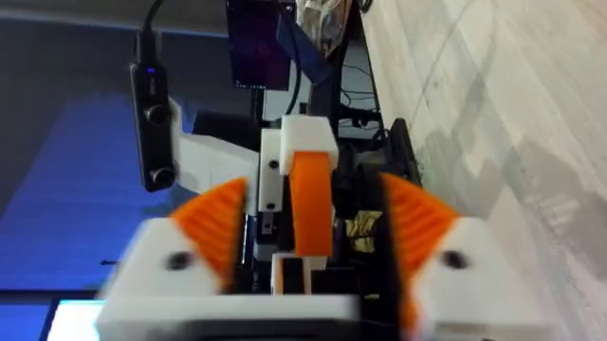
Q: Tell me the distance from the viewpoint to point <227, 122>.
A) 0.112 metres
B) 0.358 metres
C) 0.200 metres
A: B
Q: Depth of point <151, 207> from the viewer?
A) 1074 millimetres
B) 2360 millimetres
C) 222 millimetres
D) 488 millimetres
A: B
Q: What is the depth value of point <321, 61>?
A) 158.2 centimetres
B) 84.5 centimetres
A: B
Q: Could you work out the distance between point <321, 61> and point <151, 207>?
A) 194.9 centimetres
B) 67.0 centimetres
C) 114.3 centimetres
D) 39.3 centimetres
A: A
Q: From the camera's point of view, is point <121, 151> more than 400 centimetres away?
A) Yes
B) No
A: B
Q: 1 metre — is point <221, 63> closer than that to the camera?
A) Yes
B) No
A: B
